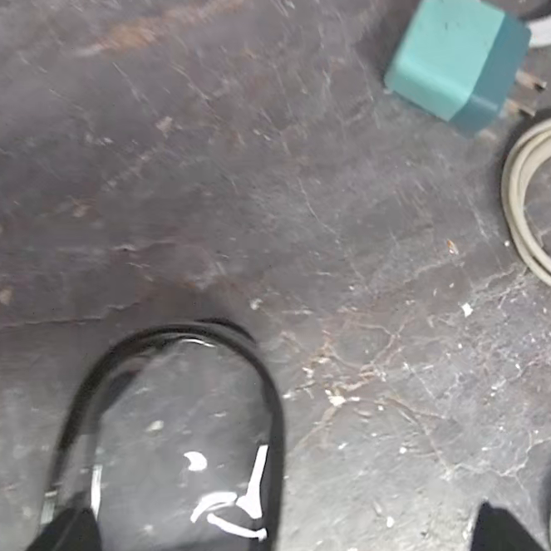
The range from the camera to the teal adapter near (464, 46) is 22.0 cm.
The real-world width of the teal adapter near (464, 46) is close to 4.7 cm.
